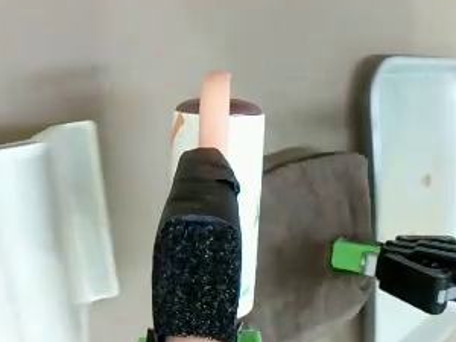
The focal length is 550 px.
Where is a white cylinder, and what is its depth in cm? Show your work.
Location: (47, 318)
Endpoints: (5, 279), (67, 265)
Apparent size = sqrt((67 - 5)^2 + (279 - 265)^2) = 64 px
True size ≈ 2.6 cm
Depth = focal length * true size / apparent size = 550 * 2.6 / 64 = 22.3 cm
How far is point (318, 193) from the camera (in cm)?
46.8
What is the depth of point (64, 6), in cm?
29.6
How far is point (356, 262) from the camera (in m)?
0.387
